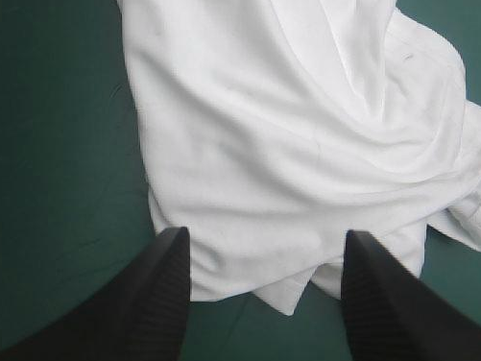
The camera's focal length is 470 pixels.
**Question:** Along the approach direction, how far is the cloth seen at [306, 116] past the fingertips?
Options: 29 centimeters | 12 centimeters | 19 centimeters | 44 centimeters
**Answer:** 19 centimeters

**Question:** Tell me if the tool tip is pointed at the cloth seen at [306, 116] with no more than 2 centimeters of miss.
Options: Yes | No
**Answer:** No

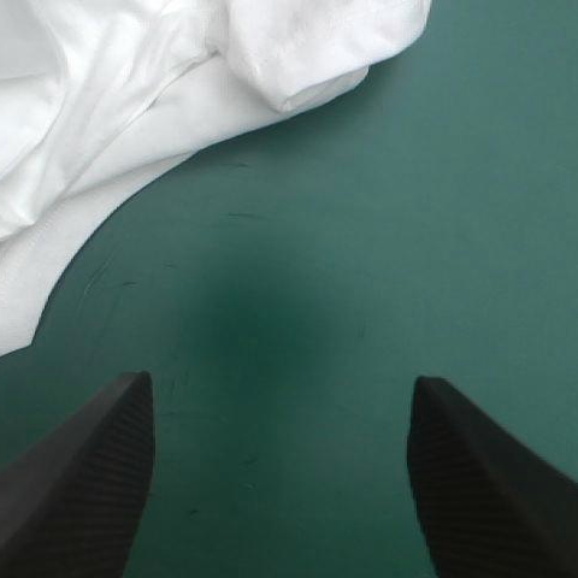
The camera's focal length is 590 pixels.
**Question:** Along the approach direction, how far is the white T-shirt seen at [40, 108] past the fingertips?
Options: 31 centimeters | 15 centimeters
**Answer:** 15 centimeters

